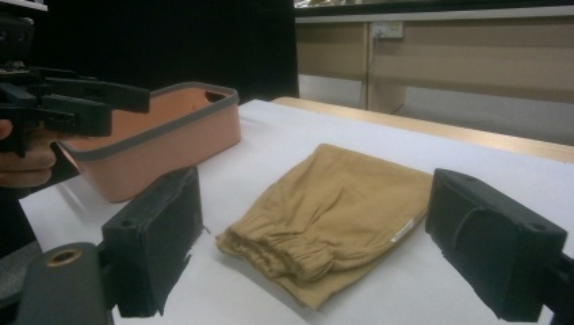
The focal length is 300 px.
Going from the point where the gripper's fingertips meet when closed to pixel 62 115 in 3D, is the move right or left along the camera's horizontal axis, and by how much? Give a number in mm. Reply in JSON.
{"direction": "left", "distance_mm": 155}

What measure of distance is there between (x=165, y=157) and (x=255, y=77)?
3.550 ft

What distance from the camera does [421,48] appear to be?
159.1 centimetres

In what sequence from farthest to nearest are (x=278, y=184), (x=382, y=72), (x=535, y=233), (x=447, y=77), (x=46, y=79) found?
(x=382, y=72)
(x=447, y=77)
(x=278, y=184)
(x=46, y=79)
(x=535, y=233)

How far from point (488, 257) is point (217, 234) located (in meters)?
0.302

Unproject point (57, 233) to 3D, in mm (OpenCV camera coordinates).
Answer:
(-291, 90, 371)

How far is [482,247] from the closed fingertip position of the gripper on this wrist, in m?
0.058

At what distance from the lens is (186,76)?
119.7 cm

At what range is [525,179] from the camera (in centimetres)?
36.3

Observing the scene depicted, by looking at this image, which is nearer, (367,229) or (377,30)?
(367,229)

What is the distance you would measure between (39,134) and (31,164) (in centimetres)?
2.6

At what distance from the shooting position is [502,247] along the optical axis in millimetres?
67

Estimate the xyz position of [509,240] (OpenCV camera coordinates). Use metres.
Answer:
(0.050, 0.017, 0.065)

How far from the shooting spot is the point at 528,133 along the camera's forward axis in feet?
5.854

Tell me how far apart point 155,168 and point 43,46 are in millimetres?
738

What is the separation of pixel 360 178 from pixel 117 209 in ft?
1.088

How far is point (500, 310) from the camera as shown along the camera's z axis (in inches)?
2.71

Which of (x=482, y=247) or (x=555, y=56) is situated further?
(x=555, y=56)

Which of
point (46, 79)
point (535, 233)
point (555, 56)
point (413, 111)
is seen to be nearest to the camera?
point (535, 233)

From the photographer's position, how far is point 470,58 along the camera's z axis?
1466 mm

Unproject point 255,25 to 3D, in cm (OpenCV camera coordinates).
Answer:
(-14.3, -62.7, 134.0)

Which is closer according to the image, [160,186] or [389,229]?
[160,186]

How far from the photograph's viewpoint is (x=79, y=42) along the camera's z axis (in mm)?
901

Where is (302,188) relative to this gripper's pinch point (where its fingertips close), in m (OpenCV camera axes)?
(0.011, 0.027, 0.258)

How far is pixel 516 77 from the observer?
137.9 cm

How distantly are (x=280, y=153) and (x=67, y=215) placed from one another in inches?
12.48

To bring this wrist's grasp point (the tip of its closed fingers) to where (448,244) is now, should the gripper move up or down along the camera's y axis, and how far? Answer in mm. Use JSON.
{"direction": "down", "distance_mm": 17}
